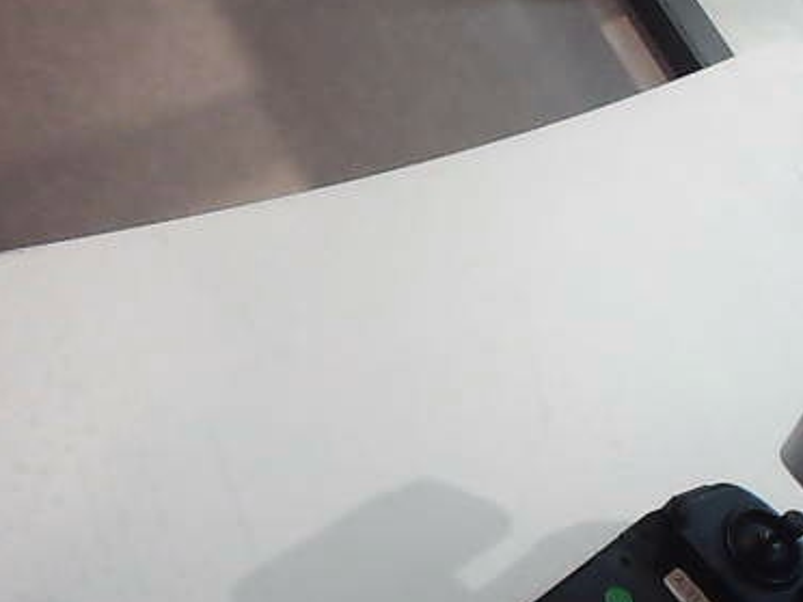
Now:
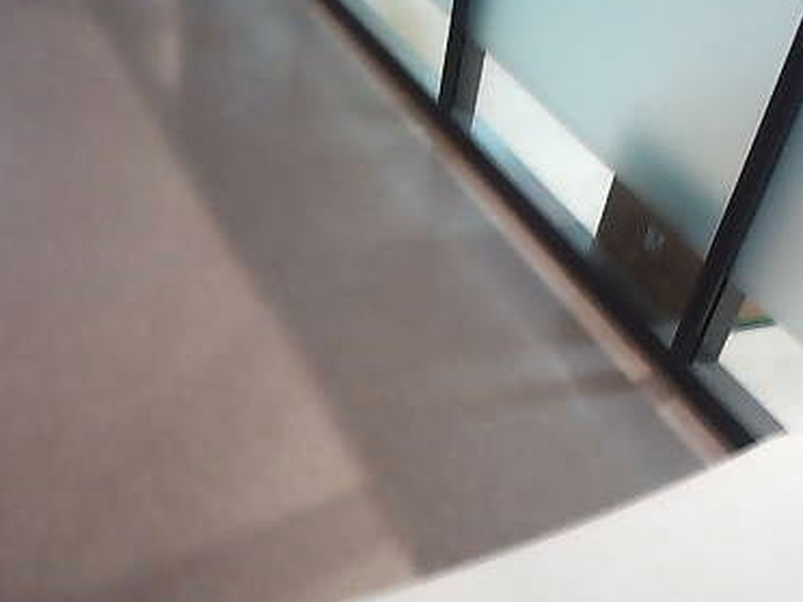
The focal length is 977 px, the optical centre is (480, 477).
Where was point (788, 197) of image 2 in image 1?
out of view
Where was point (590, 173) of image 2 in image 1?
out of view
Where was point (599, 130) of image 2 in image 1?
out of view
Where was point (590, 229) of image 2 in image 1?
out of view
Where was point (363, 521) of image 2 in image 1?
[254, 132]
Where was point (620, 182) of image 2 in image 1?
out of view
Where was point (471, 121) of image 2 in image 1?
out of view
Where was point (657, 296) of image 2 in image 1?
out of view
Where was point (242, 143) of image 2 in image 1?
out of view
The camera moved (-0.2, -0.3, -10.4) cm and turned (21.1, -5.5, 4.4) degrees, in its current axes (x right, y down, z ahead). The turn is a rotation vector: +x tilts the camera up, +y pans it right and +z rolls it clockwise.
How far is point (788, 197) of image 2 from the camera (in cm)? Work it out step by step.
Same point in image 1: out of view, so can't triangulate
Depth ≈ 159.3 cm
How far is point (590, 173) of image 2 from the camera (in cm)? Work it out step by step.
Same point in image 1: out of view, so can't triangulate
Depth ≈ 211.1 cm
